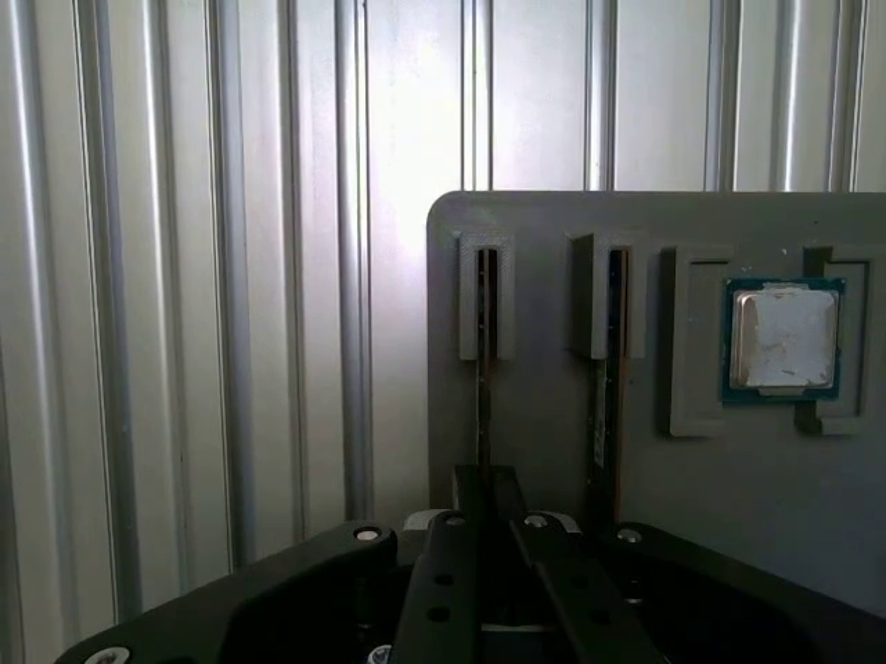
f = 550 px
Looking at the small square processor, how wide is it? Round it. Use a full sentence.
In reality, the small square processor is 0.03 m wide.
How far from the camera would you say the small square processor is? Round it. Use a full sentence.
Looking through the camera, the small square processor is about 0.16 m away.
